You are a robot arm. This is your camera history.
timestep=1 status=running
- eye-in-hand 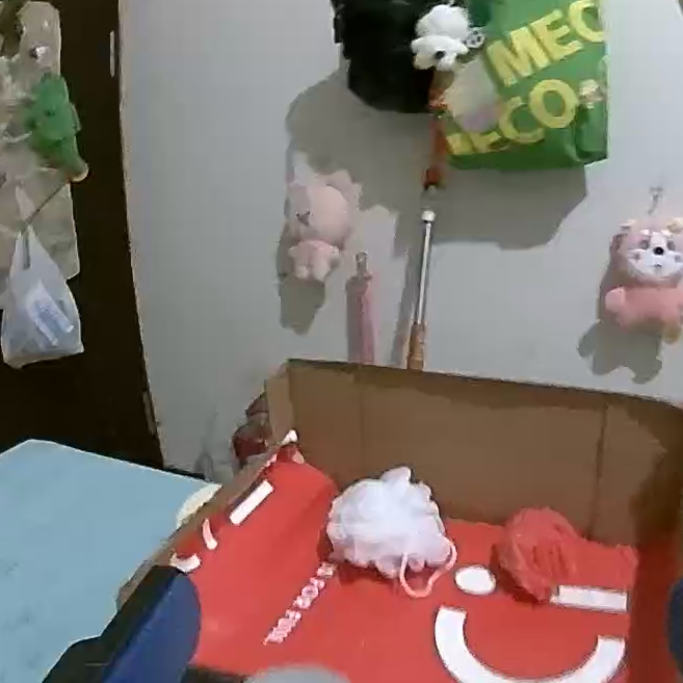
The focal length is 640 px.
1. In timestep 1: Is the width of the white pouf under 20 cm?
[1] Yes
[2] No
[1]
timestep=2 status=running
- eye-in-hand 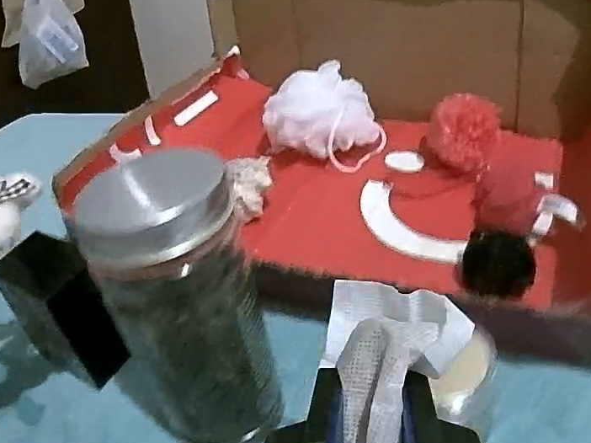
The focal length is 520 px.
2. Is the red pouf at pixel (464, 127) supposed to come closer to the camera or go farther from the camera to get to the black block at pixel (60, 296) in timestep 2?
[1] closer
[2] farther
[1]
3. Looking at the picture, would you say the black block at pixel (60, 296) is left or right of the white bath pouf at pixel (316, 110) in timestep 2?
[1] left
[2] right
[1]
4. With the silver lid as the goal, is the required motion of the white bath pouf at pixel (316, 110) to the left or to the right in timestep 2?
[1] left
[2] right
[1]
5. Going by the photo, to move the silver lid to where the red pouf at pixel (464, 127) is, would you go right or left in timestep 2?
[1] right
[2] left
[1]
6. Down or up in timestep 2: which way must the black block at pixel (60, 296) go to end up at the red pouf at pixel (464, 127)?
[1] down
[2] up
[2]
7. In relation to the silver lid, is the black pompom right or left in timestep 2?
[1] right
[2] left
[1]
